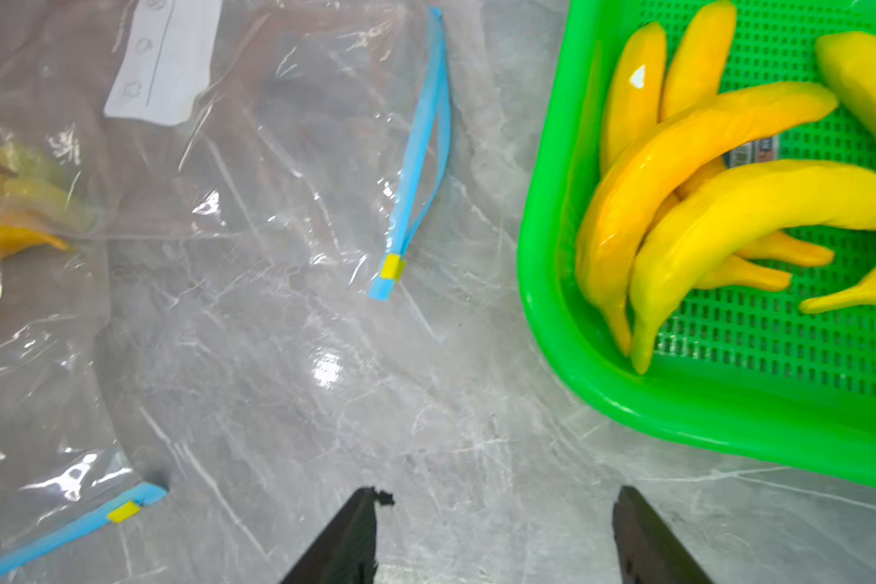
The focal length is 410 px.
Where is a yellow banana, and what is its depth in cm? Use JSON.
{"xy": [760, 199], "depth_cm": 19.8}
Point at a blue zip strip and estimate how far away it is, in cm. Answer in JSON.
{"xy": [145, 493], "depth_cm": 24.2}
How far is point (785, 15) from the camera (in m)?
0.313
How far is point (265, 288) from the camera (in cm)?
28.1
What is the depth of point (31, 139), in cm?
34.2
